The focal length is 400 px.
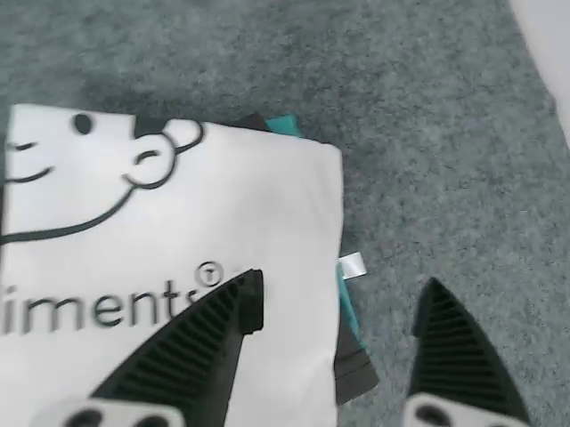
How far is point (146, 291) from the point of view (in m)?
0.176

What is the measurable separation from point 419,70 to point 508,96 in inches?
3.13

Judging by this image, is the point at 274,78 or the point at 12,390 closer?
the point at 12,390

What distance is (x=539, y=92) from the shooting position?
0.324 meters

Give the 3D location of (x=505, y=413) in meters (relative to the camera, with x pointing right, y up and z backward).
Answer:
(0.041, -0.039, -0.079)

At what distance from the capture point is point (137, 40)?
9.62 inches

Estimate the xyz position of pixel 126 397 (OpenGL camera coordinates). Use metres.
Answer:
(-0.033, -0.036, -0.079)

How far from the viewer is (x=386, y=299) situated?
0.266 m

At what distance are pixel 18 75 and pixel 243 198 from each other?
0.152 meters

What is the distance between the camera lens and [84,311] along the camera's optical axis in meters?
0.168

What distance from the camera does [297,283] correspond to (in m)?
0.194

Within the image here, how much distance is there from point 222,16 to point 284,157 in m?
0.122

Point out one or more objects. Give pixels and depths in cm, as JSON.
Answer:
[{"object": "teal shirt", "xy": [282, 124], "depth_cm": 23.5}]

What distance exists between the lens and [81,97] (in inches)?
9.13

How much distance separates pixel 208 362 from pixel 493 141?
288 millimetres

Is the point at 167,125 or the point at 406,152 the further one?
the point at 406,152

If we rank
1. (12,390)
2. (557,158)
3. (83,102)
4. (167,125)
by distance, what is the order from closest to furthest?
(12,390) < (167,125) < (83,102) < (557,158)

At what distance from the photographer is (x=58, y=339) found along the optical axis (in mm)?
164
